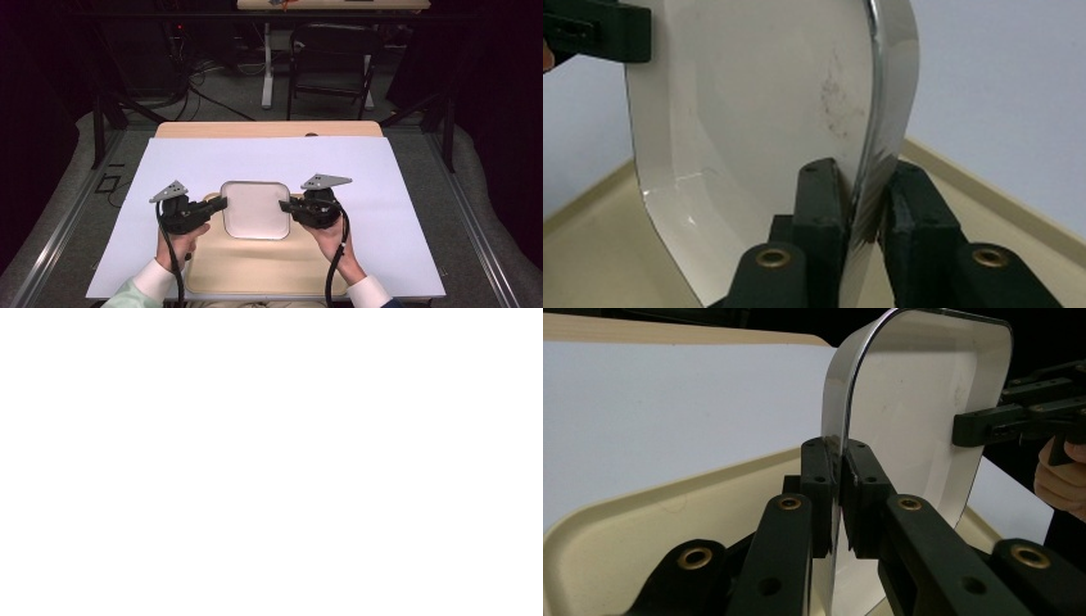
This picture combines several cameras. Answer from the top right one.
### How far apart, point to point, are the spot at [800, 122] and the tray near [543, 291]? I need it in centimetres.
23.7 cm.

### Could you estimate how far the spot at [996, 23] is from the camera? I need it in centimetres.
34.5 cm.

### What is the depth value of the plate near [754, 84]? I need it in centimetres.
15.1 cm.

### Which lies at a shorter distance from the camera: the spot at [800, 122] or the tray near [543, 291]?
The spot at [800, 122].

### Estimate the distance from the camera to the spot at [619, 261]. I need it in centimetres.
26.4 cm.

